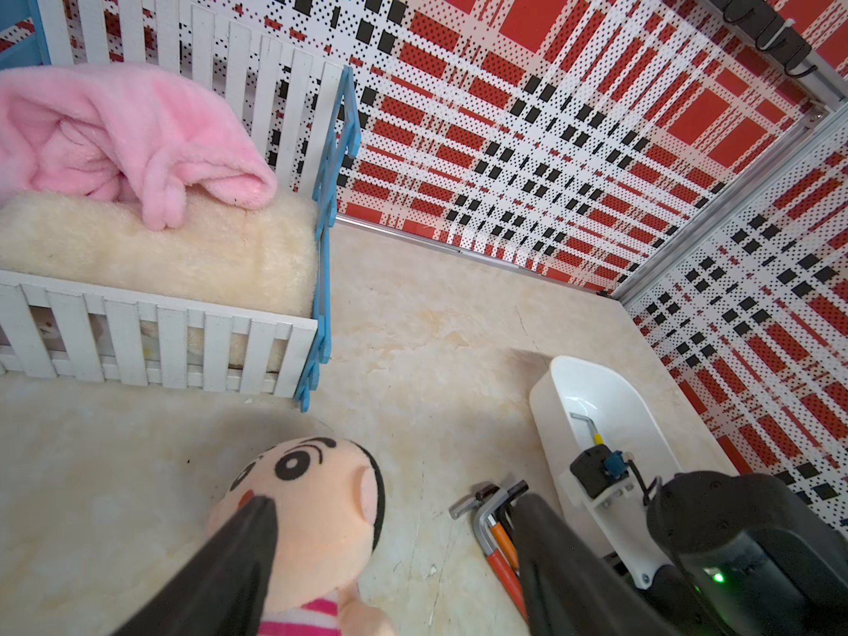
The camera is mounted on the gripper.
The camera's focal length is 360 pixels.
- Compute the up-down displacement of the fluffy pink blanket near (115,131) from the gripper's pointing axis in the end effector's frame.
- Up: 8.3 cm.
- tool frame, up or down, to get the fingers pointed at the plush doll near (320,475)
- Down.
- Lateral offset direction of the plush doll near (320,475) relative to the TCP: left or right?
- Left.
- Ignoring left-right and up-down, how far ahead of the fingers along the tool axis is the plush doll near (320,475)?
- Around 8.9 cm.
